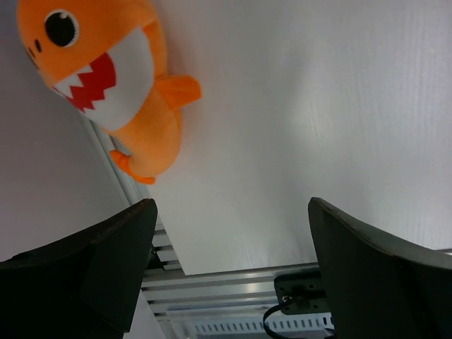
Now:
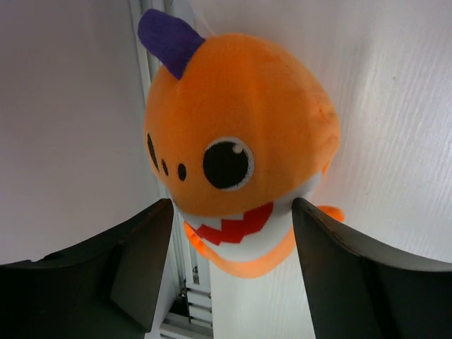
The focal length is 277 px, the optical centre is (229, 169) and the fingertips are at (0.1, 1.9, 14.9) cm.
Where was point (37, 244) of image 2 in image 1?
out of view
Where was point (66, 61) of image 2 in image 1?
out of view
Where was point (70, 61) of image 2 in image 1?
out of view
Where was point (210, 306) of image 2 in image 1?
[169, 241]
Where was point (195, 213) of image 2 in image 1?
[62, 79]
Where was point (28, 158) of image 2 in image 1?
out of view
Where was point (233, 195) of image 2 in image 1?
[73, 49]
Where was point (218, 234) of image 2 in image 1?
[84, 91]
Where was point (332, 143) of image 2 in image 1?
[143, 3]
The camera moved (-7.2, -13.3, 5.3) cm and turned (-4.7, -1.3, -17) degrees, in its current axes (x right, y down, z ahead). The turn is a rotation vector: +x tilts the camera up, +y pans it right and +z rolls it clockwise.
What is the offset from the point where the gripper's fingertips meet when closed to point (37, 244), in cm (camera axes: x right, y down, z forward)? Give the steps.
Match in image 1: out of view, so can't triangulate
Depth by eye ~ 18.8 cm
Right of the camera ~ -13.2 cm
Down from the camera ~ 5.1 cm
From the fingertips = (right, down, depth) - fingertips = (-13.2, 5.1, 18.8) - (0.1, 1.9, 14.9) = (-13.3, 3.2, 3.9) cm
Between the fingers? no
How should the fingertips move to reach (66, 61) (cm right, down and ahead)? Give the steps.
Match in image 1: out of view, so can't triangulate
Depth by eye ~ 18.7 cm
Right of the camera ~ -11.2 cm
Down from the camera ~ -7.4 cm
From the fingertips = (right, down, depth) - fingertips = (-11.2, -7.4, 18.7) - (0.1, 1.9, 14.9) = (-11.3, -9.3, 3.8) cm
Between the fingers? no
